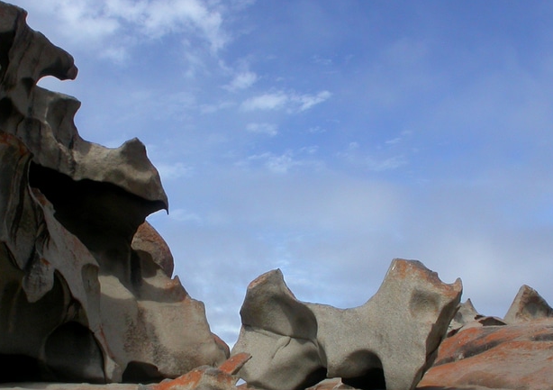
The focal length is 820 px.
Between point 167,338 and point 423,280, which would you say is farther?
point 167,338

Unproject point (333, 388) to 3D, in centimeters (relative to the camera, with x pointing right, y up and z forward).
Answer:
(50, -171, 720)

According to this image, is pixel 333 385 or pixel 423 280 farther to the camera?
pixel 333 385

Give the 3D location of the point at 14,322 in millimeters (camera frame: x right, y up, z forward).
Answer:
(-1890, -924, 5797)

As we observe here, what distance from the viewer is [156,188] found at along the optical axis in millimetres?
7576

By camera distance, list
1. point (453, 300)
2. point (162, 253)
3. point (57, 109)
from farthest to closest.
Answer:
point (162, 253) > point (57, 109) > point (453, 300)

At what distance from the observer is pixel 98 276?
7.05 meters

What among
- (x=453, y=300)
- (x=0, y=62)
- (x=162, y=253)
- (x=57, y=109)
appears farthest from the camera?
(x=162, y=253)

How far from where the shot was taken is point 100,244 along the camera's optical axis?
25.3 feet

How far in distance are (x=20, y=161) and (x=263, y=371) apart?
2236 mm

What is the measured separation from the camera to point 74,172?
285 inches

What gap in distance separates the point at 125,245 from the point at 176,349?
4.04ft

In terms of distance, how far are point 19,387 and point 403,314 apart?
267cm

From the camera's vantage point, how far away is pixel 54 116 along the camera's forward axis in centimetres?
718

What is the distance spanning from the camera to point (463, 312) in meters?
11.0

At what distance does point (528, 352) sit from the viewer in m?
6.02

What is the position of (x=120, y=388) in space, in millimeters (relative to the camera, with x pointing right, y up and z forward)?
(-1059, -1312, 5465)

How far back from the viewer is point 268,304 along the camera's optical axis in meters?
5.64

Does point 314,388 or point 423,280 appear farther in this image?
point 314,388

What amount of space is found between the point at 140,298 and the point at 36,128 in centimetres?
191

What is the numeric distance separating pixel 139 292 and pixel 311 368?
2.66 metres

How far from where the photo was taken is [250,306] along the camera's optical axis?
18.7 feet

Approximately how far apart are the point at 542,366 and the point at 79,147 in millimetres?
4342
